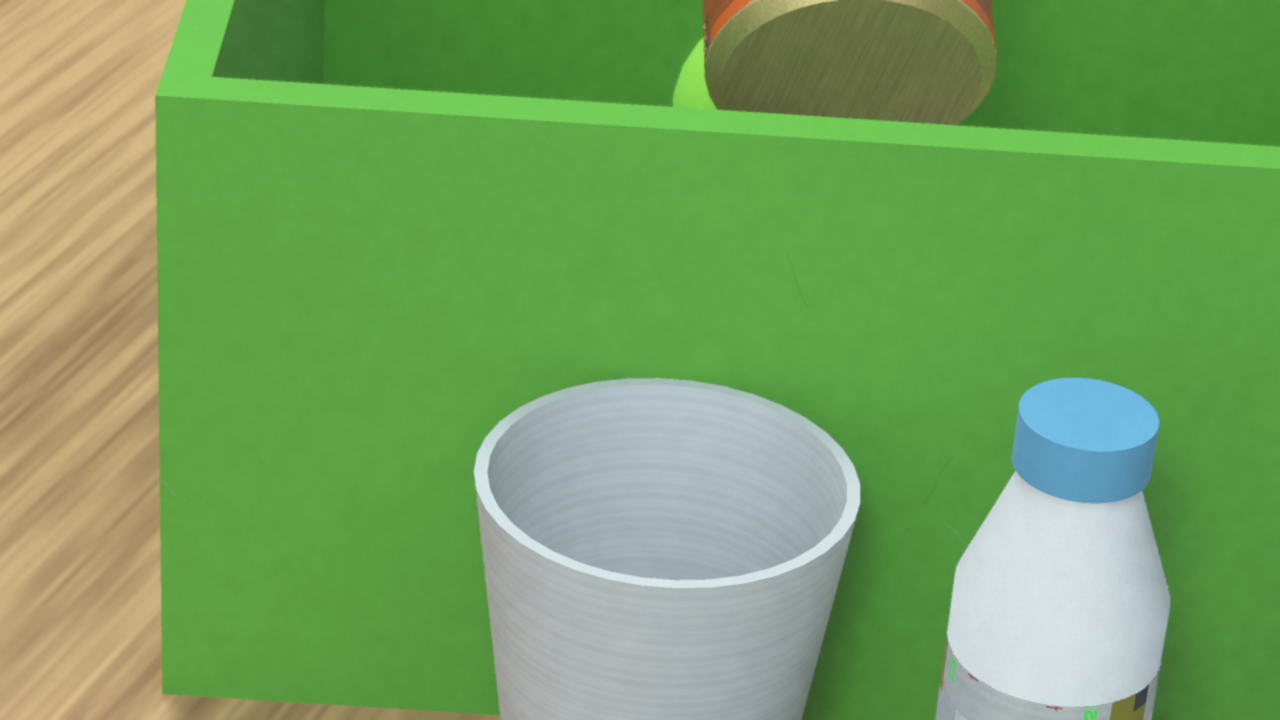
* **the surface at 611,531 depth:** 825 mm
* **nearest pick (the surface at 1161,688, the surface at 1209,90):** the surface at 1161,688
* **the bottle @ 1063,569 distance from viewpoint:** 726 mm
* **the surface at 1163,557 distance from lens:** 839 mm
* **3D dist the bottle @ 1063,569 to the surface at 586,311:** 143 mm
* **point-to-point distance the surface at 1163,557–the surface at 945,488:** 58 mm
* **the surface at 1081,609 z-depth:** 727 mm
